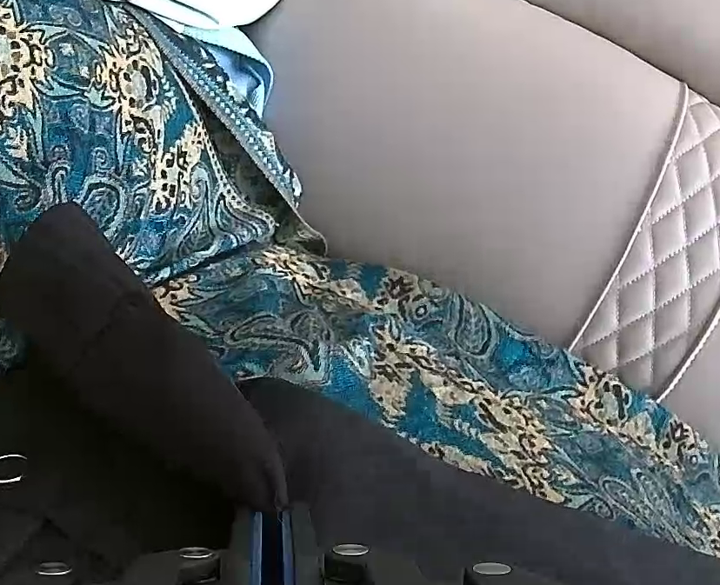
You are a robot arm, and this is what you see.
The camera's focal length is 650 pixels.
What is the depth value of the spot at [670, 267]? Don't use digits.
Four hundred twenty millimetres
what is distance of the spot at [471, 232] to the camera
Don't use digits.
Four hundred fifty-one millimetres
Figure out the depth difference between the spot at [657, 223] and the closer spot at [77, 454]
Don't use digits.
Two hundred eleven millimetres
